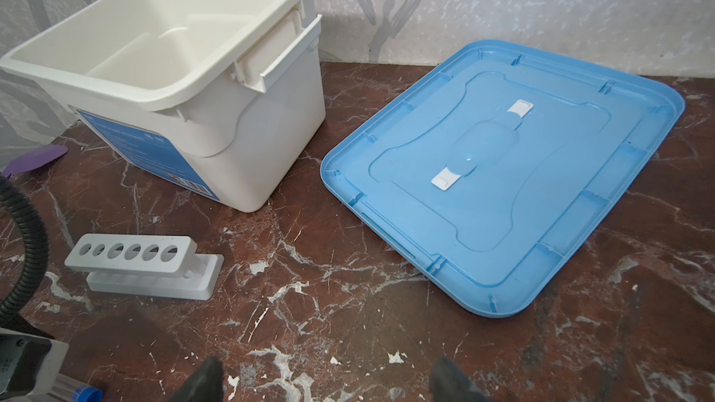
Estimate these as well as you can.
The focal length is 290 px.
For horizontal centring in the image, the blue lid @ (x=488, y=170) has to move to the left.
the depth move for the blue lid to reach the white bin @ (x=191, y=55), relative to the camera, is farther
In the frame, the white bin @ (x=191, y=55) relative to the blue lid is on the left.
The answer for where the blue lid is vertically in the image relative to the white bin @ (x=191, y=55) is down.
